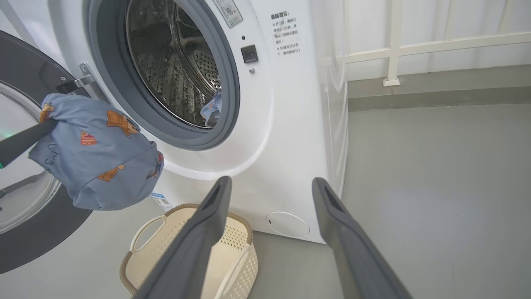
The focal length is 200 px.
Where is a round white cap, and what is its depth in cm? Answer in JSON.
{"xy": [288, 224], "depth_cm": 50.4}
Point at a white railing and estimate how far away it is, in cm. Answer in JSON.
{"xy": [416, 48], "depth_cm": 87.8}
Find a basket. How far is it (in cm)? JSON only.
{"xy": [232, 244], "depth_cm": 58.9}
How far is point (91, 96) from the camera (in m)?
0.47
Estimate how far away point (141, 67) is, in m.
0.53
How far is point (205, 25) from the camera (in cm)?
29.6
